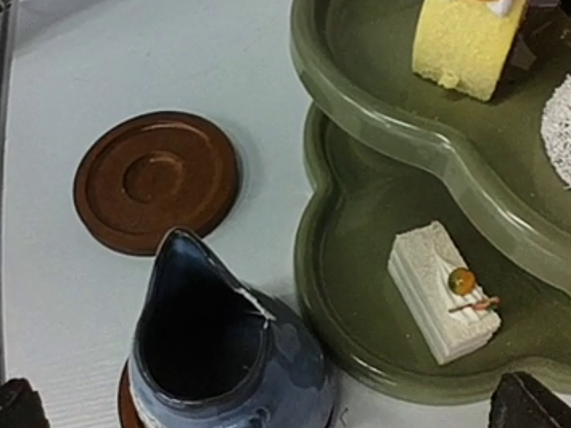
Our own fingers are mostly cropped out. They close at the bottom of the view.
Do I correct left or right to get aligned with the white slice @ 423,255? It's right for the white slice @ 423,255.
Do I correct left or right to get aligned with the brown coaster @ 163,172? It's left for the brown coaster @ 163,172.
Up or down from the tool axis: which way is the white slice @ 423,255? In the gripper's own frame, pointing straight at the white slice @ 423,255 requires the gripper to move down.
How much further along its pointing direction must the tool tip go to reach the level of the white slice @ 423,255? Roughly 15.0 centimetres.
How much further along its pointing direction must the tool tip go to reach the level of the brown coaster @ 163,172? 24.8 centimetres more.
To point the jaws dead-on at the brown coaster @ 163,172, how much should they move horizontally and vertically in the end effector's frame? Move 6.7 centimetres to the left and 9.3 centimetres down.
